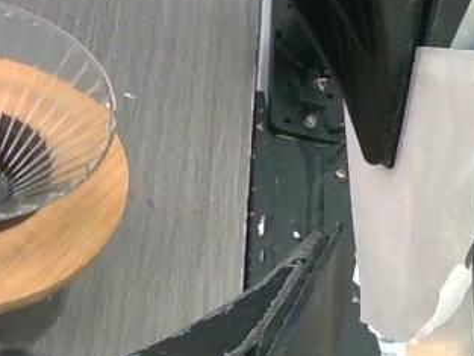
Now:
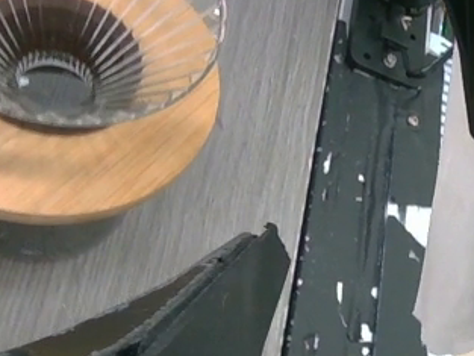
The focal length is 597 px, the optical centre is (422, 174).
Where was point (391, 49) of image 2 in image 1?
[310, 110]
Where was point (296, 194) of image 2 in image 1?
[234, 259]
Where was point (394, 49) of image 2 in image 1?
[313, 110]
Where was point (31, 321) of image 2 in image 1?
out of view
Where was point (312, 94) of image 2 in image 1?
[239, 164]
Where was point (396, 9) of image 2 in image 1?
[310, 73]
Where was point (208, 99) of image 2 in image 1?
[121, 178]
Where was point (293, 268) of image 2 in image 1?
hidden
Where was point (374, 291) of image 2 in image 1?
hidden
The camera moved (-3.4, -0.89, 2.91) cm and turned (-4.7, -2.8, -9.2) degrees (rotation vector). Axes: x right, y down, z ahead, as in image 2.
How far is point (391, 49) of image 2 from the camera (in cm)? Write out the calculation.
In image 1: (310, 110)
Lens distortion: small
Without the rotation = (310, 110) rotated by (4.7, 2.8, 9.2) degrees = (354, 46)
Parallax in x = 354 - 391 = -37 px
Pixels from centre = 354 - 422 = -68 px
Depth = (focal length · move right - pixels from centre · move ahead) / parallax = (597 · (-3.4) - (-68) · 2.91) / (-37) = (-2029.8 - (-197.88)) / (-37) = -1831.92 / (-37) = 49.5 cm
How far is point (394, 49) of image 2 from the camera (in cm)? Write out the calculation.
In image 1: (313, 110)
Lens distortion: small
Without the rotation = (313, 110) rotated by (4.7, 2.8, 9.2) degrees = (357, 46)
Parallax in x = 357 - 394 = -37 px
Pixels from centre = 357 - 422 = -65 px
Depth = (focal length · move right - pixels from centre · move ahead) / parallax = (597 · (-3.4) - (-65) · 2.91) / (-37) = (-2029.8 - (-189.15)) / (-37) = -1840.65 / (-37) = 49.7 cm
